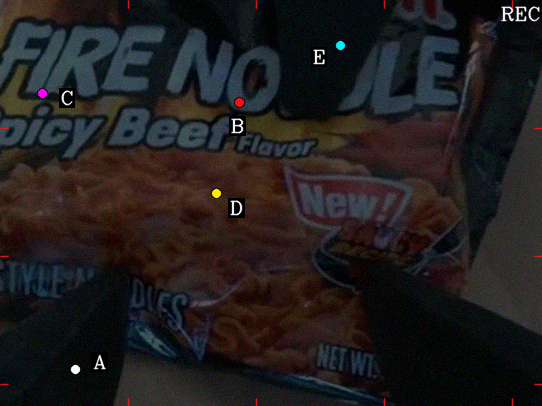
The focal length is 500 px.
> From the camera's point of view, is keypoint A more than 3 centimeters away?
Yes
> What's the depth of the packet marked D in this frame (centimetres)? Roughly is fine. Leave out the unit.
10
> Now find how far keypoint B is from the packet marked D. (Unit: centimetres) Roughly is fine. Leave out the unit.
2
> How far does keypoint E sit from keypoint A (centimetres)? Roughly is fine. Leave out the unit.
8
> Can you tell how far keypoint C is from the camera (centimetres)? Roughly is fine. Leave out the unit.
11
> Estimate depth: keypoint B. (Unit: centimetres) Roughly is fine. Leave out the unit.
11
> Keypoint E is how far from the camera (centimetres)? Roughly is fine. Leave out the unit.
10
